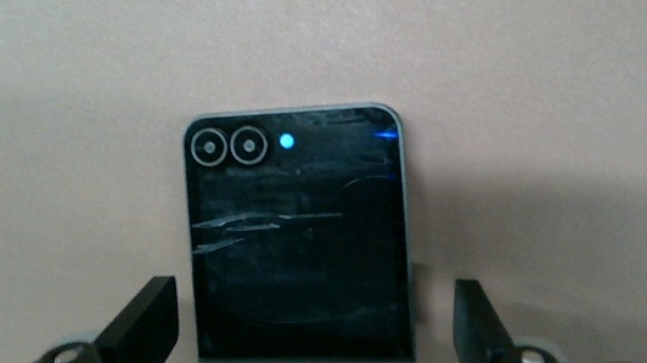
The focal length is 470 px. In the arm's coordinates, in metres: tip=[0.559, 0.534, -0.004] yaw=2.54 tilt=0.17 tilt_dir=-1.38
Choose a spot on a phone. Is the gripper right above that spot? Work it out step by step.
Phone: at (297, 240)
Where the gripper would land: (319, 290)
Error right in the image ≈ -0.006 m
Error up in the image ≈ 0.020 m
Image right, in the arm's axes = (cos(yaw), sin(yaw)) = (cos(2.54), sin(2.54)) = (-0.824, 0.566)
Image up, in the arm's axes = (-sin(yaw), cos(yaw)) = (-0.566, -0.824)
Move = error right × image right + error up × image up = -0.006 × (-0.824, 0.566) + 0.020 × (-0.566, -0.824) = (-0.006, -0.020) m
Goal = tip + move = (0.559, 0.534) + (-0.006, -0.020) = (0.553, 0.514) m
Distance to move = √((-0.006)² + (-0.020)²) = 0.021 m
Lined up (within 0.02 m)? 0.021 ≥ 0.02, so no
